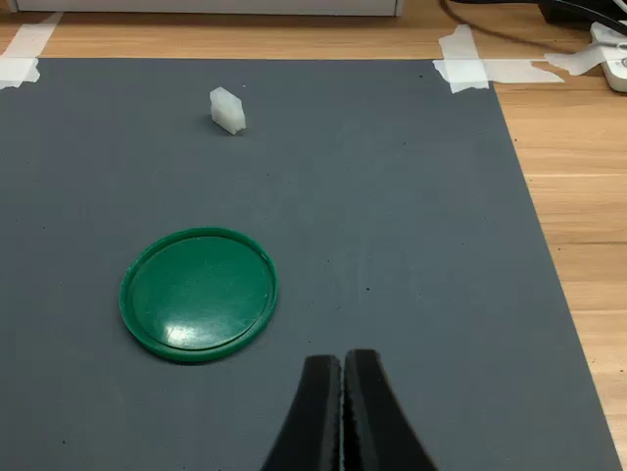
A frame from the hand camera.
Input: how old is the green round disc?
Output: Can't tell the disc's age from a photo.
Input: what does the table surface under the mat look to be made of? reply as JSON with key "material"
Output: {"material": "wood or wood-look laminate"}
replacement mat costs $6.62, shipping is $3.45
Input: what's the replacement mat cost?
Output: The replacement mat costs $6.62.
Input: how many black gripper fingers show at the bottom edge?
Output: There are two black gripper fingers.
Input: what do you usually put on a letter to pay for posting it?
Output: A postage stamp
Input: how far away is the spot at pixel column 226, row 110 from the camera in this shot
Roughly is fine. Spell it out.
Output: Four hundred sixteen millimetres.
